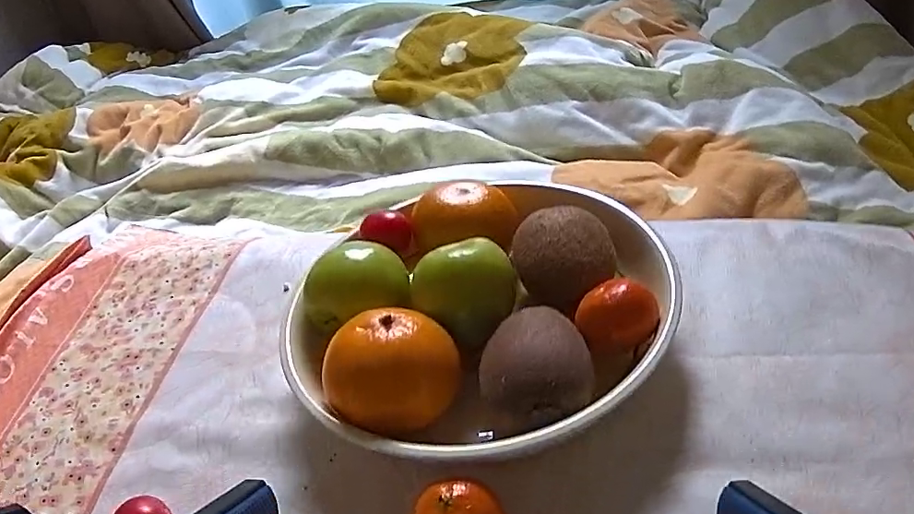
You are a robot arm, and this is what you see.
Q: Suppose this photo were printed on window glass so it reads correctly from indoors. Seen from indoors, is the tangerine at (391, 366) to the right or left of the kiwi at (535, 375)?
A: Left.
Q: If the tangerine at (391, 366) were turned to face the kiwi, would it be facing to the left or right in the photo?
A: Right.
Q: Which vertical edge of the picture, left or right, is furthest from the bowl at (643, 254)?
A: Left.
